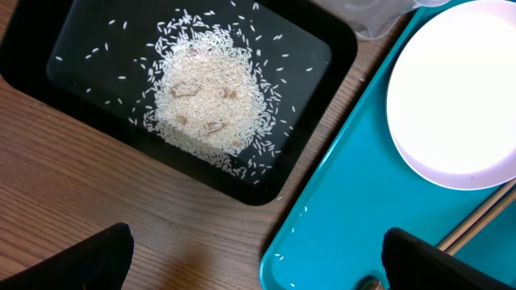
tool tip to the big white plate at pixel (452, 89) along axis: 19.8 cm.
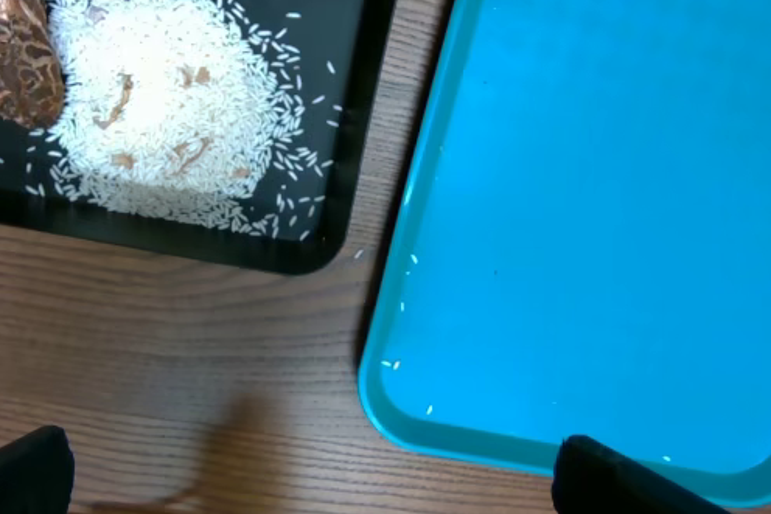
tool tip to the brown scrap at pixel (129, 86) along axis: 19.3 cm.
